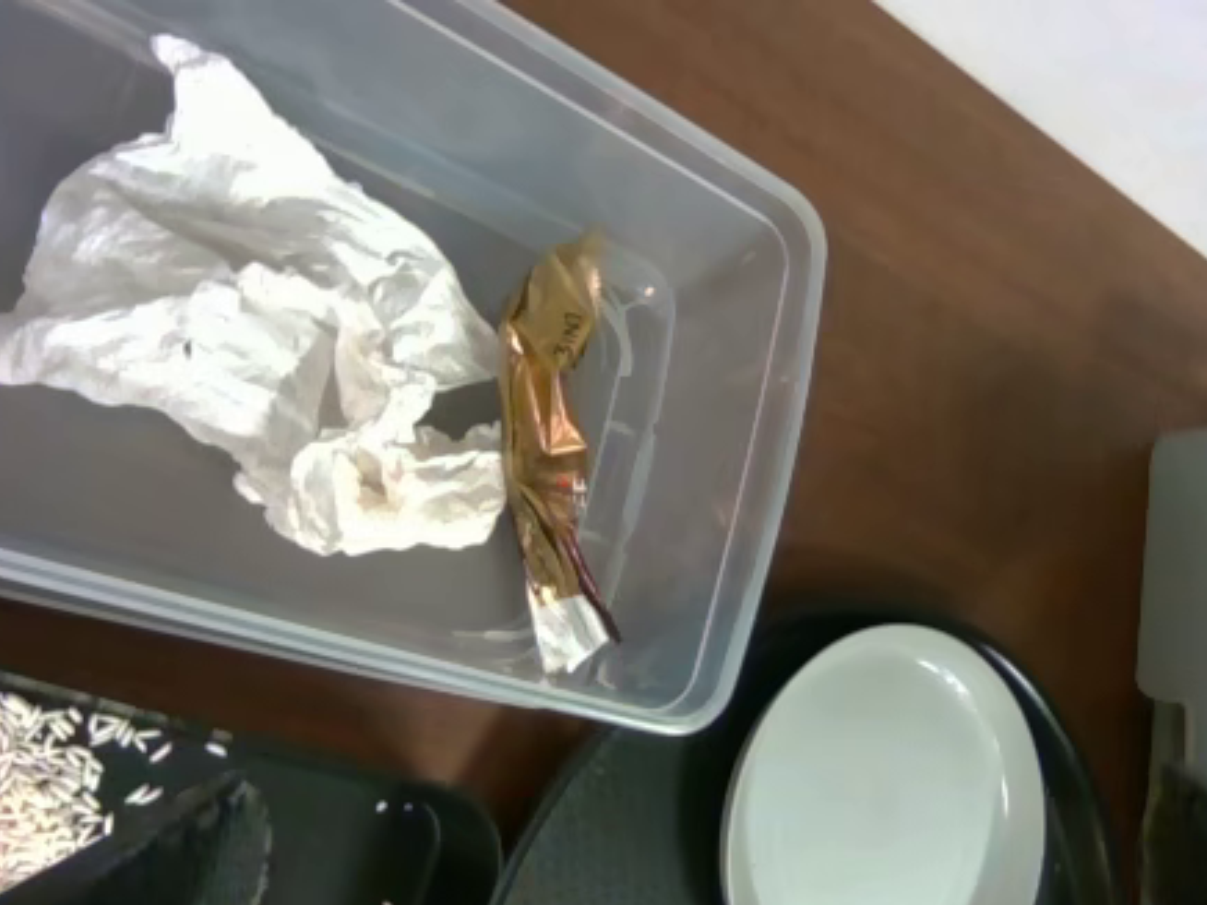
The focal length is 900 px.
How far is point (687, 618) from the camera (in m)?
0.292
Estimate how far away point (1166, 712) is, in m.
0.526
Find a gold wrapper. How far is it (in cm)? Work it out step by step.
Pixel: (552, 441)
Edge pixels: (548, 255), (565, 670)
Apparent size = √((565 − 548)² + (670 − 255)²) = 415 px
Actual size ≈ 15.2 cm
Distance from the camera = focal length × actual size / apparent size = 900 × 15.2 / 415 = 33.0 cm
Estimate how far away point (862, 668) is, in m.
0.422
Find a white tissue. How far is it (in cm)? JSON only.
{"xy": [242, 316], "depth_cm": 26.5}
